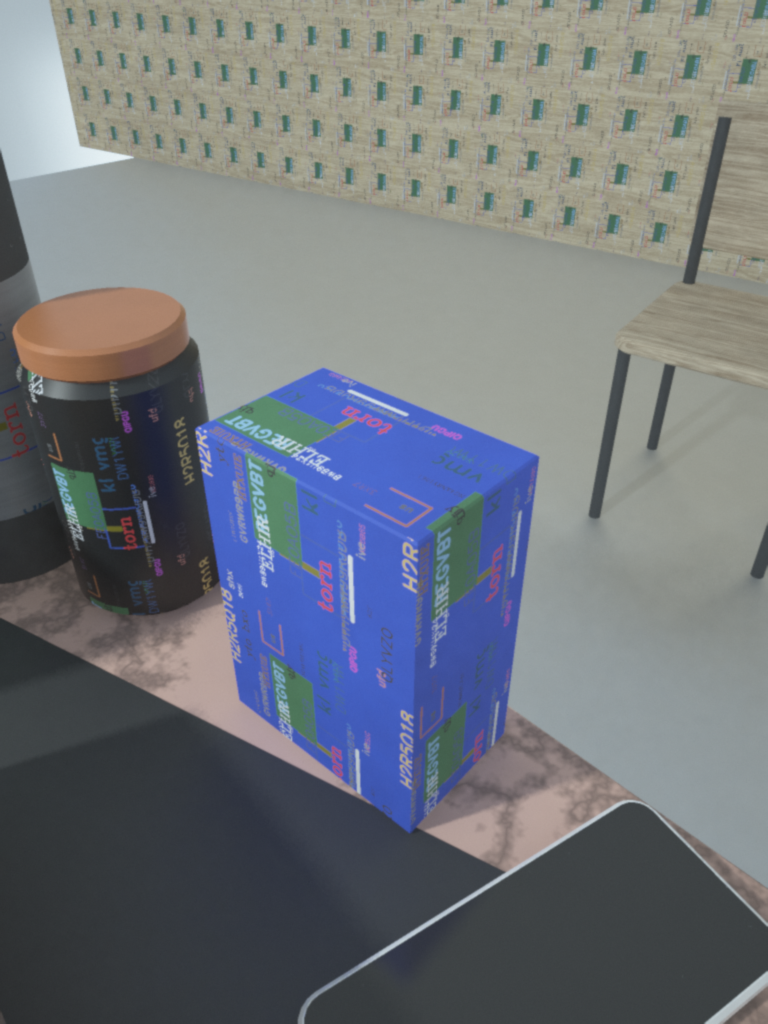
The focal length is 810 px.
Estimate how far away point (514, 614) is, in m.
0.305
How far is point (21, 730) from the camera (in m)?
0.353
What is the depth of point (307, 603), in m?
0.285
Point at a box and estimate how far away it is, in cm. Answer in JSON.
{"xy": [370, 580], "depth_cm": 25.2}
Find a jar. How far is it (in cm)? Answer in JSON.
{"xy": [122, 443], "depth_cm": 34.6}
